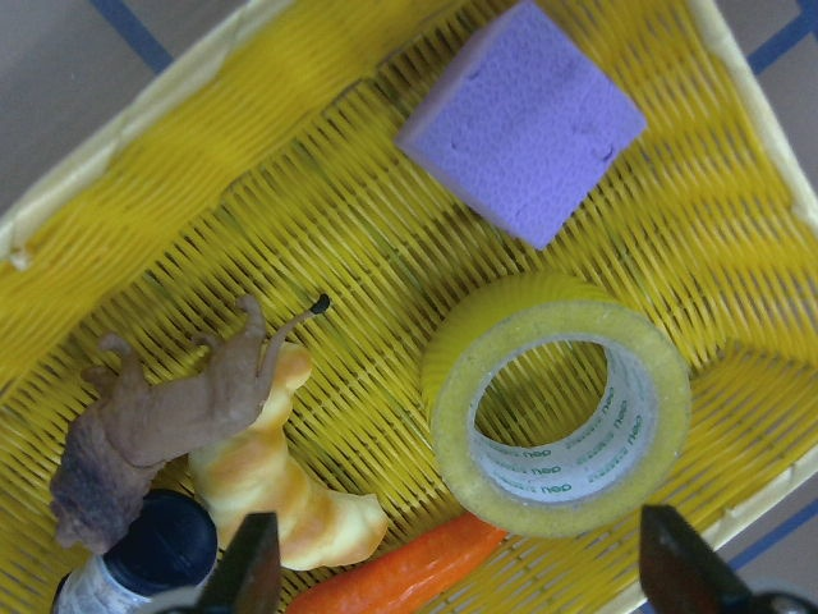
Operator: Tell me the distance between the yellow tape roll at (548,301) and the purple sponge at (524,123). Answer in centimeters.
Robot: 7.0 centimetres
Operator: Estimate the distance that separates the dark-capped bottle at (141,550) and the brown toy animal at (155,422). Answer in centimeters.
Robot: 5.3 centimetres
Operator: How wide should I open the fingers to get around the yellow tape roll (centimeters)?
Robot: 11.6 centimetres
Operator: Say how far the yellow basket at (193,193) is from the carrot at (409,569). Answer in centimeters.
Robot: 20.2 centimetres
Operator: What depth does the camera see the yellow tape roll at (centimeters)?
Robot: 22.7 centimetres
